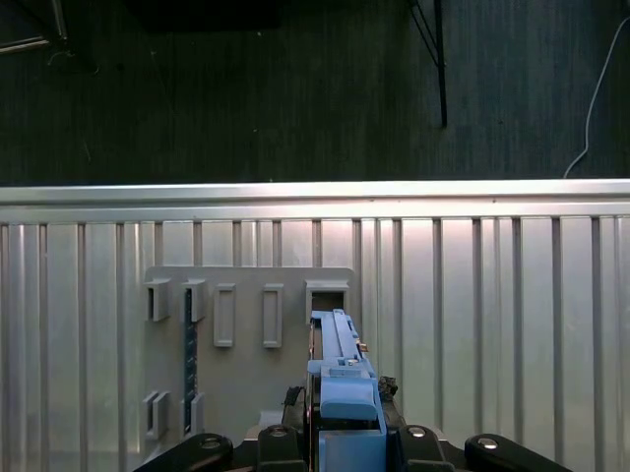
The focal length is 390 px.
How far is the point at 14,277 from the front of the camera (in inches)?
15.31

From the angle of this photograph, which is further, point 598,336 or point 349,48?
point 349,48

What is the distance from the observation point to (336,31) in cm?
122.1

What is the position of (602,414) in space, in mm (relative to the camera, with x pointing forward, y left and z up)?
(382, -285, -173)

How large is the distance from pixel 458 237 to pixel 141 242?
0.317m

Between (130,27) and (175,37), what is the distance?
14.9 centimetres

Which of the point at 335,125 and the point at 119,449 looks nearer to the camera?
the point at 119,449

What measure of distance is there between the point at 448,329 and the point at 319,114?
3.163 ft

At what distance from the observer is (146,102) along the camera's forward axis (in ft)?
3.986

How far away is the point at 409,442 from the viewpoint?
10.1 cm

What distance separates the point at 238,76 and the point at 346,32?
1.207ft

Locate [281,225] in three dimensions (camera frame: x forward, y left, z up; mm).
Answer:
(388, 34, 15)

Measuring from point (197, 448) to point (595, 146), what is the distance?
4.875 feet

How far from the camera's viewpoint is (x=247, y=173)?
1208 mm

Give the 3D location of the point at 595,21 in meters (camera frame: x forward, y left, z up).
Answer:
(1.224, -0.889, 0.697)

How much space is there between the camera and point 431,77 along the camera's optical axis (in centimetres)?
121.7

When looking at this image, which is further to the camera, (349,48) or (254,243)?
(349,48)

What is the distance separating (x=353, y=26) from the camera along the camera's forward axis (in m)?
1.221

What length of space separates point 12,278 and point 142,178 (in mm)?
888

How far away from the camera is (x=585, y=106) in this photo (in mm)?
1218

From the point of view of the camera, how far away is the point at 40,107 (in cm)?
122.3
